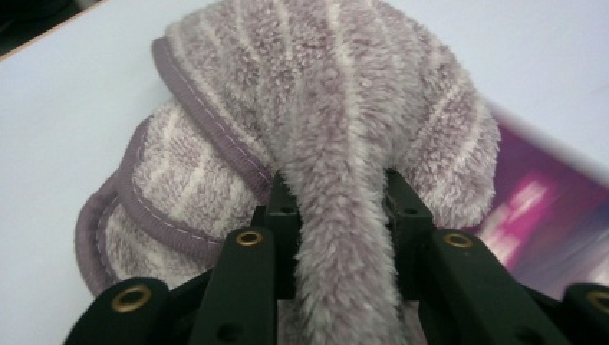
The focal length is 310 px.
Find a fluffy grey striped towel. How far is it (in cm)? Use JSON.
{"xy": [323, 94], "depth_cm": 8.9}
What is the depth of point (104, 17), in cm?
20.1
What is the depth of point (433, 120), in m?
0.10
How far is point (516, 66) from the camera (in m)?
0.15
